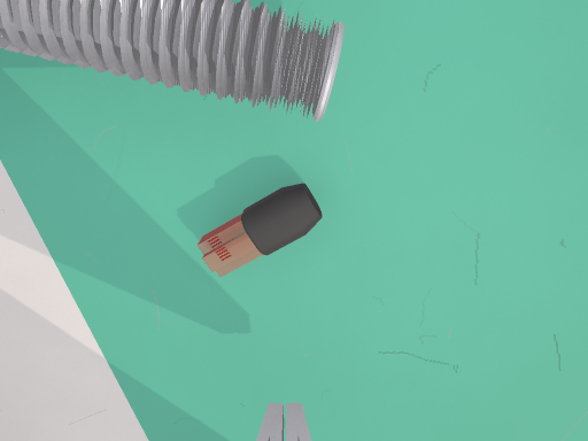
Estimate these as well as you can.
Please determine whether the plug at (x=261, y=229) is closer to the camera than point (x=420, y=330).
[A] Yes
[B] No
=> [A] Yes
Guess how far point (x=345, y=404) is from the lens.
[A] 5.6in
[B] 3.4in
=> [A] 5.6in
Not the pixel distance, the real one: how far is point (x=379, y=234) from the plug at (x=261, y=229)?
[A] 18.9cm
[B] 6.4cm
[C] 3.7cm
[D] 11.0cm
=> [C] 3.7cm
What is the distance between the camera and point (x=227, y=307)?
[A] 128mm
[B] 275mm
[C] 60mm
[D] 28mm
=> [A] 128mm
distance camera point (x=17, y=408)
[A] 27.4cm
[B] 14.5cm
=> [B] 14.5cm
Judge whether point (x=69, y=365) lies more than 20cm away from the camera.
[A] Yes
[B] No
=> [B] No
